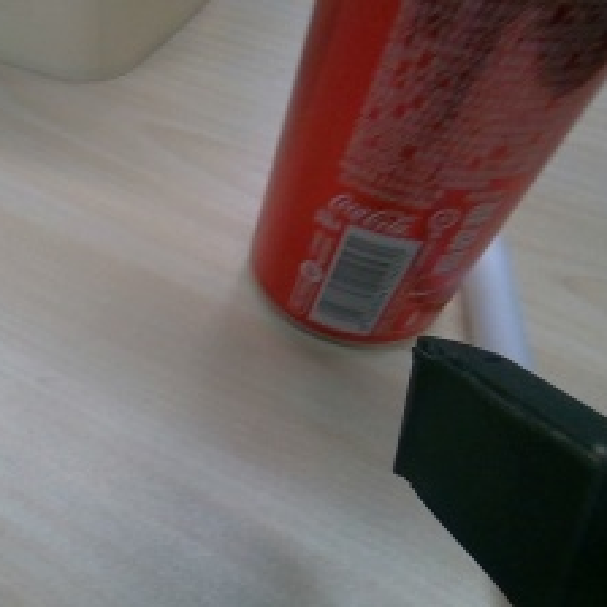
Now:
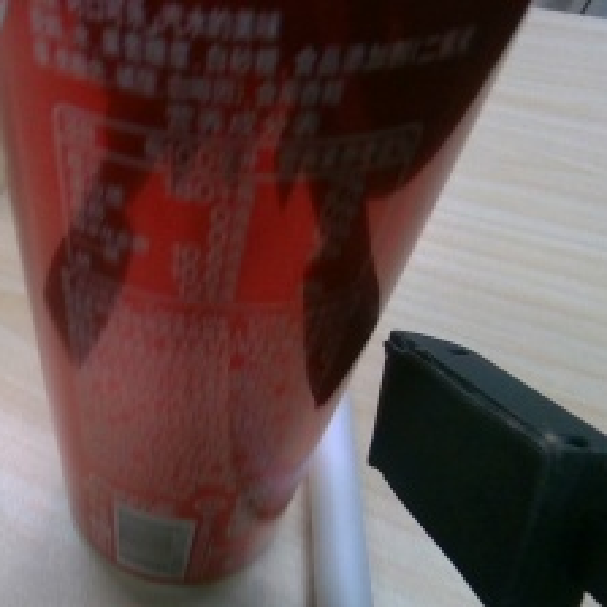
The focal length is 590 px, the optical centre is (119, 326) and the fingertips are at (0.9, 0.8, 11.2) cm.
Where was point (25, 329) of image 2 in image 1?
[194, 155]
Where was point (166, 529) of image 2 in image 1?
[387, 256]
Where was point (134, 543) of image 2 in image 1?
[344, 282]
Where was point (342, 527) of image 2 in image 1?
[503, 316]
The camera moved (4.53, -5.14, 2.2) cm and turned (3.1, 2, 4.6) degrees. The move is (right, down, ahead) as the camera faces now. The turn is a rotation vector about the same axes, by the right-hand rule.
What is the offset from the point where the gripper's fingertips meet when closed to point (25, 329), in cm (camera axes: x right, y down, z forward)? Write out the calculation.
Match in image 1: (194, 155)
Lens distortion: small
Corrected for the turn = (194, 155) rotated by (-3.1, -2, -4.6) degrees = (160, 185)
Disparity in y = 185 - 329 = -144 px
Pixels from centre = 185 - 326 = -141 px
Depth = (focal length * move down - pixels from centre * move ahead) / disparity = (590 * (-5.14) - (-141) * 2.2) / (-144) = (-3032.6 - (-310.2)) / (-144) = -2722.4 / (-144) = 18.9 cm
Right of the camera = (x - centre x) * depth / focal length = (25 - 119) * 18.9 / 590 = -3.0 cm
Down from the camera = (y - centre y) * depth / focal length = (329 - 326) * 18.9 / 590 = 0.1 cm
From the fingertips = (right, down, depth) - fingertips = (-3.0, 0.1, 18.9) - (0.9, 0.8, 11.2) = (-3.9, -0.7, 7.7) cm
Would closing now pinch that exact spot? no
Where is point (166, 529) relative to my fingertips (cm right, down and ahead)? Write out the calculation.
Match in image 1: (387, 256)
Lens distortion: small
Corrected for the turn = (387, 256) rotated by (-3.1, -2, -4.6) degrees = (356, 269)
Disparity in y = 269 - 529 = -260 px
Pixels from centre = 269 - 326 = -57 px
Depth = (focal length * move down - pixels from centre * move ahead) / disparity = (590 * (-5.14) - (-57) * 2.2) / (-260) = (-3032.6 - (-125.4)) / (-260) = -2907.2 / (-260) = 11.2 cm
Right of the camera = (x - centre x) * depth / focal length = (166 - 119) * 11.2 / 590 = 0.9 cm
Down from the camera = (y - centre y) * depth / focal length = (529 - 326) * 11.2 / 590 = 3.9 cm
From the fingertips = (right, down, depth) - fingertips = (0.9, 3.9, 11.2) - (0.9, 0.8, 11.2) = (0.0, 3.1, 0.0) cm
Would closing now pinch that exact spot? no
